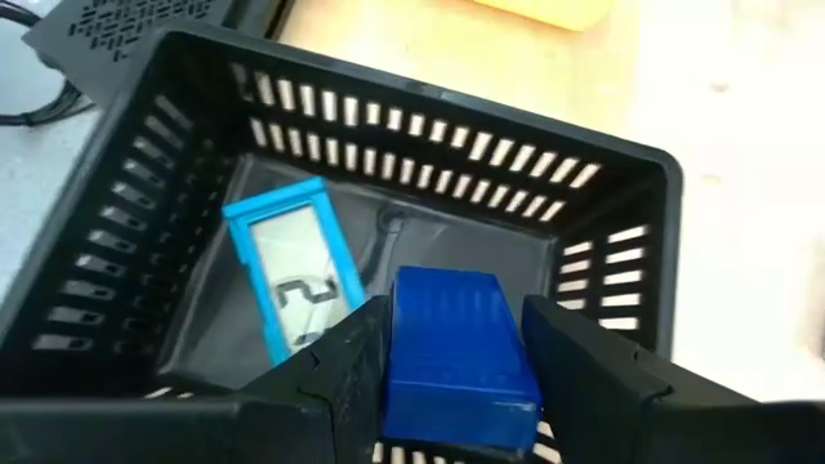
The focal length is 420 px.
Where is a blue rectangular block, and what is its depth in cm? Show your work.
Position in the image: (454, 338)
Edge pixels: (389, 353), (528, 364)
Size in pixels = sqrt((528 - 389)^2 + (364 - 353)^2) = 139 px
Actual size: about 3.1 cm
Distance = focal length * actual size / size in pixels = 420 * 3.1 / 139 = 9.4 cm
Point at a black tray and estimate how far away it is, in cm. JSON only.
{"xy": [619, 193], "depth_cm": 13.0}
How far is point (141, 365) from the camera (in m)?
0.128
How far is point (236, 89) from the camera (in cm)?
13.0
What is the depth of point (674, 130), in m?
0.186
